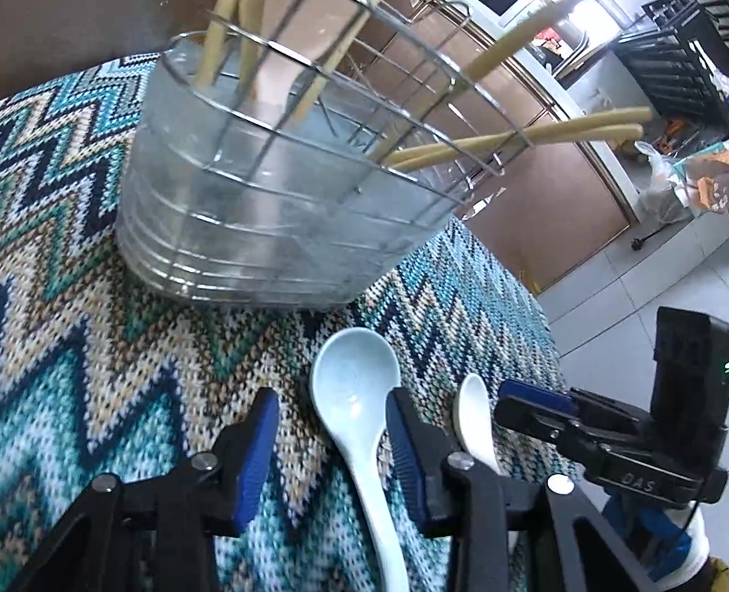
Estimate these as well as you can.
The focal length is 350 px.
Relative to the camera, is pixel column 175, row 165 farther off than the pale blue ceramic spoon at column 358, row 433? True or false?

false

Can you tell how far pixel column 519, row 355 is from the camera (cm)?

About 33.0 cm from the camera.

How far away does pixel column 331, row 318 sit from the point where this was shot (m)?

About 0.191 m.

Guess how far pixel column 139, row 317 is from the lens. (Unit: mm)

Depth: 119 mm.

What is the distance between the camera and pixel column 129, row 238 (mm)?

It's about 111 mm away.

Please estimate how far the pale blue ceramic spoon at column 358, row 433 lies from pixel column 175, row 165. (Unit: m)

Approximately 0.131 m.

